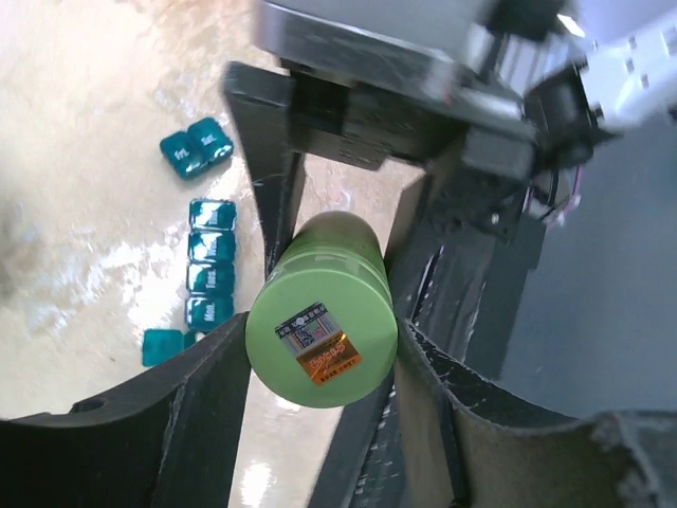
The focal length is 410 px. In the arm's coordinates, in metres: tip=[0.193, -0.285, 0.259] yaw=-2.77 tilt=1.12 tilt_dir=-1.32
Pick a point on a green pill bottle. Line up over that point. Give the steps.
Green pill bottle: pixel (321, 333)
Spot straight below the gripper: (322, 325)
Gap right in the image ~ -0.004 m
Gap up in the image ~ -0.004 m
Image right, in the arm's axes = (cos(yaw), sin(yaw)) = (cos(-2.77), sin(-2.77)) = (-0.932, -0.363)
Image up, in the arm's axes = (-sin(yaw), cos(yaw)) = (0.363, -0.932)
Move = gap right * image right + gap up * image up = -0.004 * (-0.932, -0.363) + (-0.004) * (0.363, -0.932) = (0.002, 0.005) m
New position = tip + move = (0.193, -0.285) + (0.002, 0.005) = (0.195, -0.280) m
Length of the move = sqrt(0.002**2 + 0.005**2) = 0.005 m
Lined up before the move (within 0.02 m)? 0.005 < 0.02, so yes
